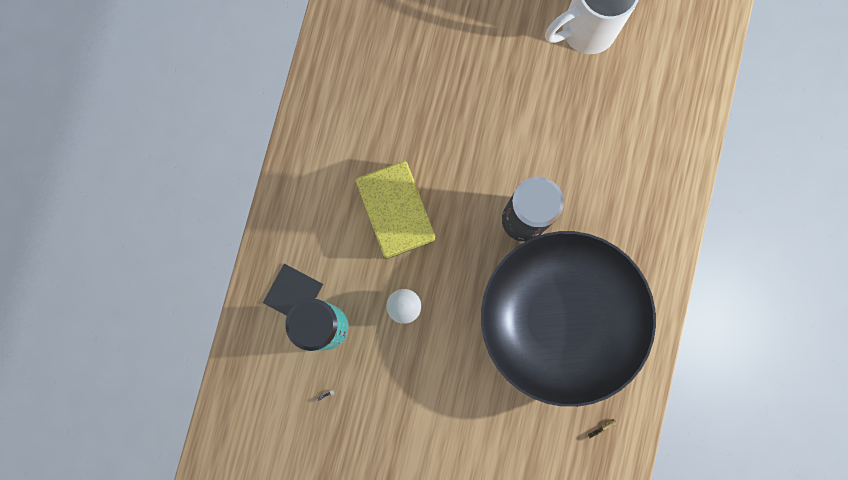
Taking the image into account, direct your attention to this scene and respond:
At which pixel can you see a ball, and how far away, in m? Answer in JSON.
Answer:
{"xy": [403, 306], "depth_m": 0.953}

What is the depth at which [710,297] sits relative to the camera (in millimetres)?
1879

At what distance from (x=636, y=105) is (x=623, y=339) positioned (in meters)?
0.282

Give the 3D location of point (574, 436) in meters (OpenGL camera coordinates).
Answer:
(0.173, -0.226, -0.975)

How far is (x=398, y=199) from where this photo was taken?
3.207 feet

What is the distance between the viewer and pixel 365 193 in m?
0.978

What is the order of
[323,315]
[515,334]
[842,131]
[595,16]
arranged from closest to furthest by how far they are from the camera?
[323,315], [595,16], [515,334], [842,131]

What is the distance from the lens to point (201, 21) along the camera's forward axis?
6.422 ft

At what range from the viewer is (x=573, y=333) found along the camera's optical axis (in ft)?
3.232

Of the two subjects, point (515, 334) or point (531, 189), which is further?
point (515, 334)

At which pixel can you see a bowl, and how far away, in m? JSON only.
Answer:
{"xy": [568, 318], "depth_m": 0.987}

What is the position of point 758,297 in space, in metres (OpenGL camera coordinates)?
(0.741, -0.127, -1.879)

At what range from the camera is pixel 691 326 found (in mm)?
1871

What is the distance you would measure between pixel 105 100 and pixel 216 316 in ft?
1.835

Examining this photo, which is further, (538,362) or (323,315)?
(538,362)

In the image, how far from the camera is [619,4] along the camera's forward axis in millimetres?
995

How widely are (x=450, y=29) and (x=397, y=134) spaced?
0.146 metres

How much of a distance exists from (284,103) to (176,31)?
1062mm

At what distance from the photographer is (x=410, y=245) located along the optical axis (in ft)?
3.186
